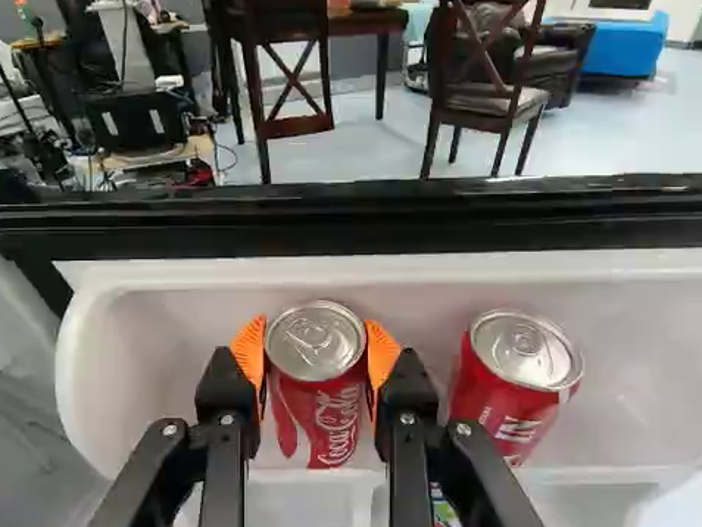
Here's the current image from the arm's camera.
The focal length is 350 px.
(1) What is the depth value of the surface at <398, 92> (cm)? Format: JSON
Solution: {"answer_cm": 355.0}
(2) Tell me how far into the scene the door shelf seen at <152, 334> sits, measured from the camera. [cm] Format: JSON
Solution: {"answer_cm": 20.9}
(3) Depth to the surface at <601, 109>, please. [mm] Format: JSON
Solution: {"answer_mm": 3024}
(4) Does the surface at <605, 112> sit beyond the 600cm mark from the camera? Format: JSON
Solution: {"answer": false}
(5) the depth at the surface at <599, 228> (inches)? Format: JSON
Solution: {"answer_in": 7.3}
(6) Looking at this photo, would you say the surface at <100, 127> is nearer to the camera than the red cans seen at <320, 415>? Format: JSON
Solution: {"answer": false}
